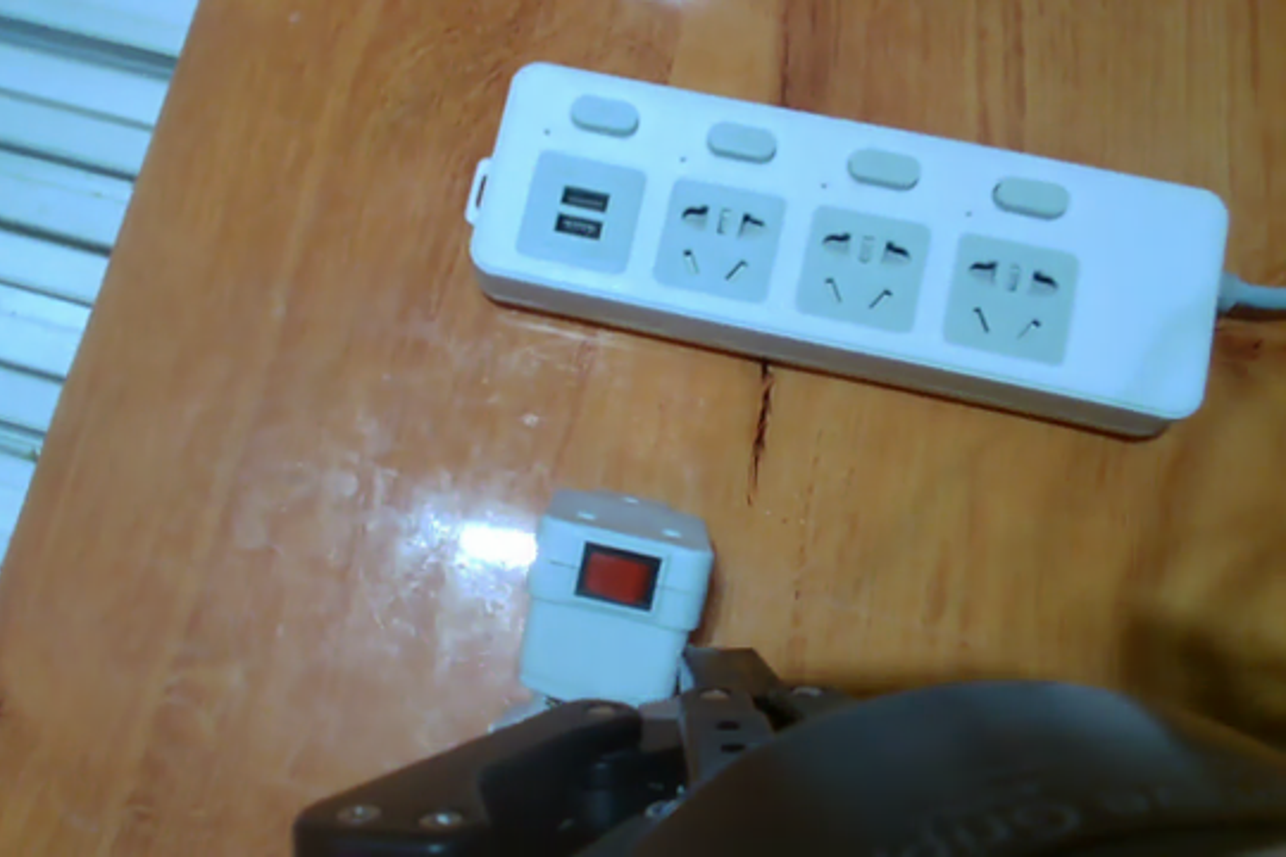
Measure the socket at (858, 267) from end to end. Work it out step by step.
Real size ≈ 3.3 cm
Edge pixels: (809, 257), (923, 281)
Size in the image = sqrt((923 - 809)^2 + (281 - 257)^2) = 116 px
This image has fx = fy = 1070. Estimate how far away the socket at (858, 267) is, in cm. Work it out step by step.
Depth = focal length * real size / size in the image = 1070 * 3.3 / 116 = 30.4 cm
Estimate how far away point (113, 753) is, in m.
0.331
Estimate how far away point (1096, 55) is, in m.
0.356
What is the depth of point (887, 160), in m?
0.316
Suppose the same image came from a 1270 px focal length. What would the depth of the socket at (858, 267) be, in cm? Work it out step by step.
Depth = focal length * real size / size in the image = 1270 * 3.3 / 116 = 36.1 cm
